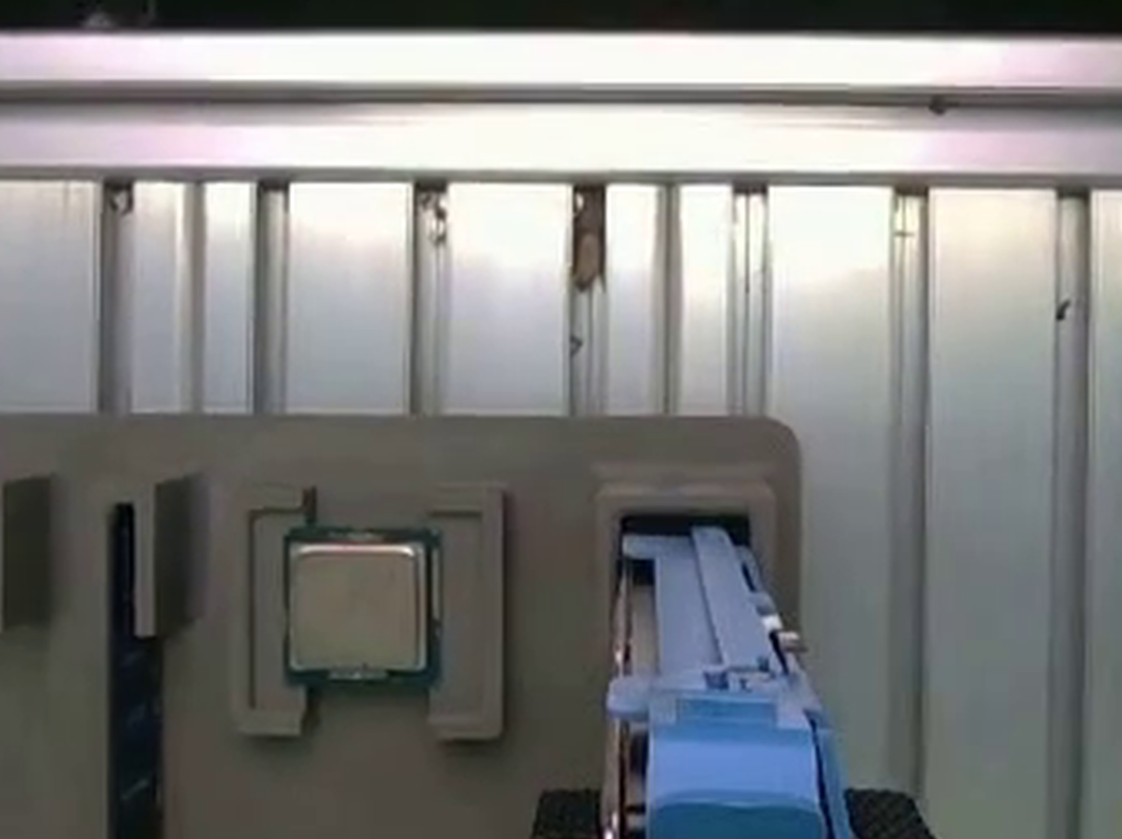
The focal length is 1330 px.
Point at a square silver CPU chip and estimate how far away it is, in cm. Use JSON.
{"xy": [357, 584], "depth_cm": 30.9}
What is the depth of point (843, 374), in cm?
32.7
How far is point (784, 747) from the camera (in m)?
0.133
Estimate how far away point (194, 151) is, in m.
0.333
